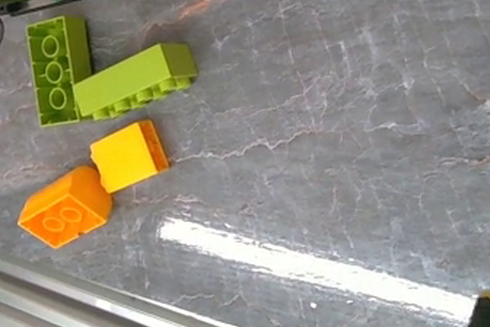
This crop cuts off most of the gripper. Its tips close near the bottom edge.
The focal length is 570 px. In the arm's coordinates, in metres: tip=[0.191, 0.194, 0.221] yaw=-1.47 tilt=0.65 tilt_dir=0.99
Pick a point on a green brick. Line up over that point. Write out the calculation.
Green brick: at (164, 69)
Spot straight below the gripper: (404, 152)
Error right in the image ≈ -0.114 m
Error up in the image ≈ 0.040 m
Image right, in the arm's axes = (cos(yaw), sin(yaw)) = (cos(-1.47), sin(-1.47)) = (0.101, -0.995)
Image up, in the arm's axes = (-sin(yaw), cos(yaw)) = (0.995, 0.101)
Move = error right × image right + error up × image up = -0.114 × (0.101, -0.995) + 0.040 × (0.995, 0.101) = (0.028, 0.117) m
Goal = tip + move = (0.191, 0.194) + (0.028, 0.117) = (0.219, 0.311) m
Distance to move = √(0.028² + 0.117²) = 0.120 m
Lined up already (within 0.02 m)? 0.120 ≥ 0.02, so no
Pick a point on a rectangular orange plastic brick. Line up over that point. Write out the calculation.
Rectangular orange plastic brick: at (69, 208)
Spot straight below the gripper: (404, 152)
Error right in the image ≈ -0.181 m
Error up in the image ≈ -0.043 m
Image right, in the arm's axes = (cos(yaw), sin(yaw)) = (cos(-1.47), sin(-1.47)) = (0.101, -0.995)
Image up, in the arm's axes = (-sin(yaw), cos(yaw)) = (0.995, 0.101)
Move = error right × image right + error up × image up = -0.181 × (0.101, -0.995) + (-0.043) × (0.995, 0.101) = (-0.061, 0.176) m
Goal = tip + move = (0.191, 0.194) + (-0.061, 0.176) = (0.130, 0.370) m
Distance to move = √((-0.061)² + 0.176²) = 0.186 m
Lined up already (within 0.02 m)? 0.186 ≥ 0.02, so no
